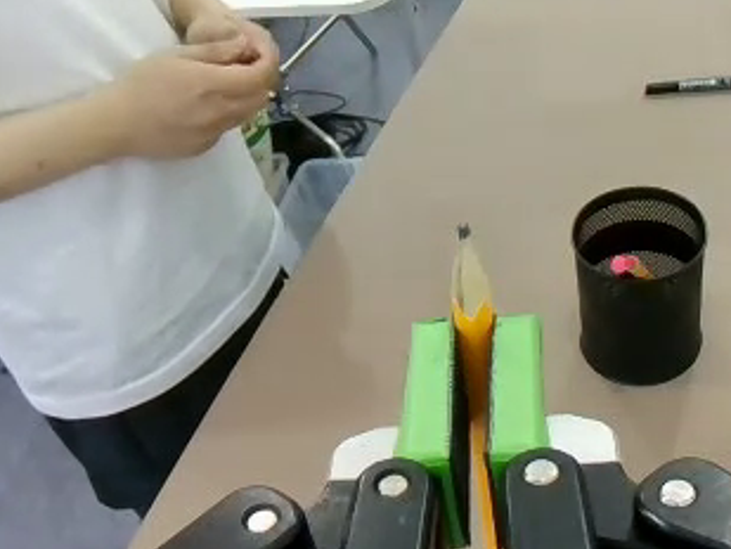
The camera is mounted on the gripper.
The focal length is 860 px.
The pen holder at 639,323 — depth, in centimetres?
50.0 cm
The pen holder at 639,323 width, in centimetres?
7.4 cm
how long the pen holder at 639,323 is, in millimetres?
127 mm
